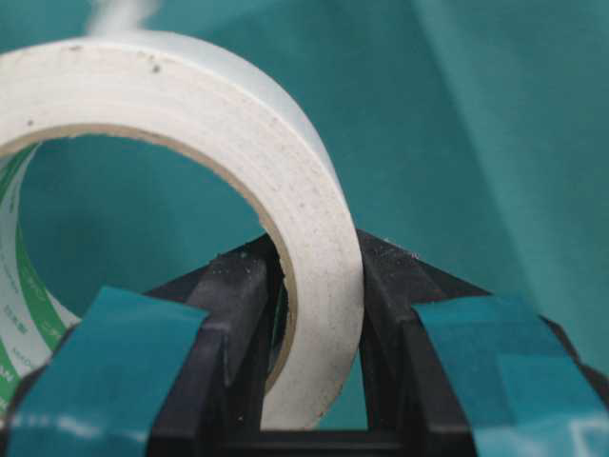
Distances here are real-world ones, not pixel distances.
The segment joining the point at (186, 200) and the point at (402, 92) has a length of 11.6 cm.
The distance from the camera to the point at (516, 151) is 27.1 cm.
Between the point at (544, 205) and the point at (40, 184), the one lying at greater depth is the point at (40, 184).
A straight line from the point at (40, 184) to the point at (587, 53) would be 26.9 cm long.
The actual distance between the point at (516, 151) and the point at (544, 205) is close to 2.7 cm.
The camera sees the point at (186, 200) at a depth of 29.9 cm.
